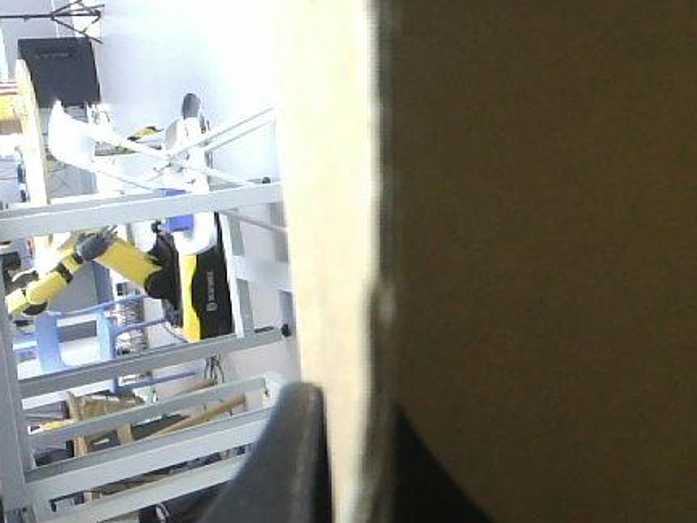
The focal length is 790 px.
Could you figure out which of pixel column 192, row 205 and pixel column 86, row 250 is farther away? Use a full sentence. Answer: Between pixel column 192, row 205 and pixel column 86, row 250, the greater distance from the camera belongs to pixel column 86, row 250.
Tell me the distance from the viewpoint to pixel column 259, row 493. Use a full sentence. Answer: Looking through the camera, pixel column 259, row 493 is about 0.09 metres away.
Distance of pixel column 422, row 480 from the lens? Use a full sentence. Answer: Pixel column 422, row 480 appears at a camera distance of 0.09 metres.
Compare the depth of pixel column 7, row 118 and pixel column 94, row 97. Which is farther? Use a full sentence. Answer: Between pixel column 7, row 118 and pixel column 94, row 97, the more distant from the lens is pixel column 94, row 97.
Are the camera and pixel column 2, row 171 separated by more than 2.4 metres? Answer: yes
